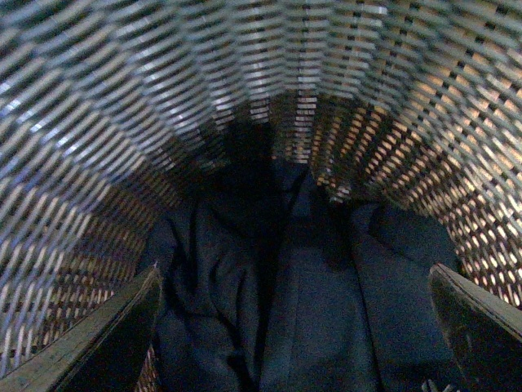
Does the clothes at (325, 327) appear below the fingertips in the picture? Yes.
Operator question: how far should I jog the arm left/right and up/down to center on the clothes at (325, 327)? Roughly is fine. Right: 42 mm, down: 142 mm.
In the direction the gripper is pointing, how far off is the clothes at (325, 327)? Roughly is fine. 92 mm.
